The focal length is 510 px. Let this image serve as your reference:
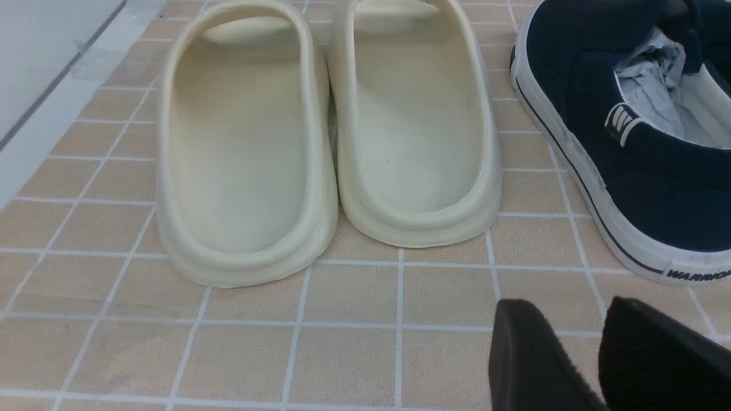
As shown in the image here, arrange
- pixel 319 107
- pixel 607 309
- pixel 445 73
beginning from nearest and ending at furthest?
pixel 607 309, pixel 319 107, pixel 445 73

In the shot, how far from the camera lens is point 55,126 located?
1.199 feet

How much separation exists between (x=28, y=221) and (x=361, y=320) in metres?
0.205

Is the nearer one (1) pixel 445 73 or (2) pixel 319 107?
(2) pixel 319 107

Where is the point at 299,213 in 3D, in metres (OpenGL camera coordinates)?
(-0.036, -0.001, -0.269)

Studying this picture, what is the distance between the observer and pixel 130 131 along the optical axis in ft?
1.175

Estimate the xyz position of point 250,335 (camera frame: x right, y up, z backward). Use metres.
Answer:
(-0.055, -0.058, -0.242)

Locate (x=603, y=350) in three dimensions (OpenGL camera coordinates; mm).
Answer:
(53, -31, -116)

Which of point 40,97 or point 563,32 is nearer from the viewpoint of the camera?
point 563,32

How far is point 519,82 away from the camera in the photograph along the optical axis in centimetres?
36.5

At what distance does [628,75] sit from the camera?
31.9 centimetres

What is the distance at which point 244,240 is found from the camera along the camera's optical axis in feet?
0.864

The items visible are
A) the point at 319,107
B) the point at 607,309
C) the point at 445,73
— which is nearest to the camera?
the point at 607,309

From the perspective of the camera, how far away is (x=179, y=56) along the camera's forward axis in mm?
311

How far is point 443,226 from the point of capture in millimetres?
264

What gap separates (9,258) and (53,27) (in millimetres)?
284

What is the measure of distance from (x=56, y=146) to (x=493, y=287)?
0.297 meters

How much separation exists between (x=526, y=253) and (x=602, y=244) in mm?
42

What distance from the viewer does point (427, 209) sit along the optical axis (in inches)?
10.98

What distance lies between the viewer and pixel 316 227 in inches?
10.16

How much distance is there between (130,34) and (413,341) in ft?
1.273

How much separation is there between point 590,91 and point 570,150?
0.118 feet

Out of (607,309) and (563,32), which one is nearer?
(607,309)
